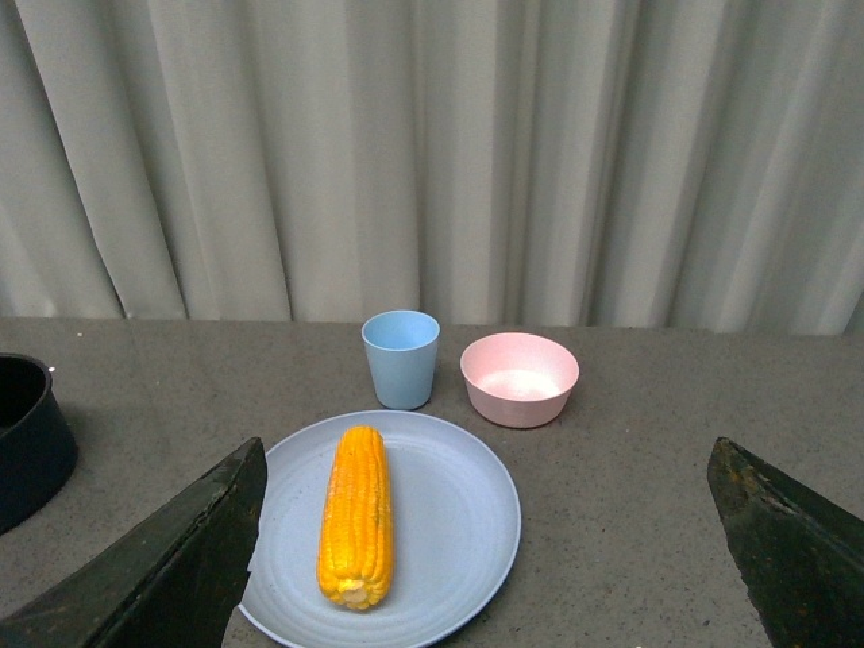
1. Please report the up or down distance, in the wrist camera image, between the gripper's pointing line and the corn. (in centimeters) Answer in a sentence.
In the gripper's frame, the corn sits relative to its pointing line, up or down, at 23.1 centimeters down.
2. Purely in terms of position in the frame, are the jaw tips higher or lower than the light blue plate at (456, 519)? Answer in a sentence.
In the frame, the jaw tips appear higher than the light blue plate at (456, 519).
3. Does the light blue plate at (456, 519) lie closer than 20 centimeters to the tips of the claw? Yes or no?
no
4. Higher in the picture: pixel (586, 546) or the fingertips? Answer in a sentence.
The fingertips are higher in the picture.
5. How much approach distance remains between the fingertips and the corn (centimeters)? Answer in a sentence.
The axial distance from the jaws to the corn is 15.6 centimeters.
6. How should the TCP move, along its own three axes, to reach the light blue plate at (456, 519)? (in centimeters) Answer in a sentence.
Using the gripper's own axes, the move from the fingertips to the light blue plate at (456, 519) is 1.1 centimeters right, 27.4 centimeters down and 21.9 centimeters forward.
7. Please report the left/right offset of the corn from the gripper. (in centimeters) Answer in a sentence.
Measured sideways from the fingers, the position of the corn is 5.9 centimeters left.
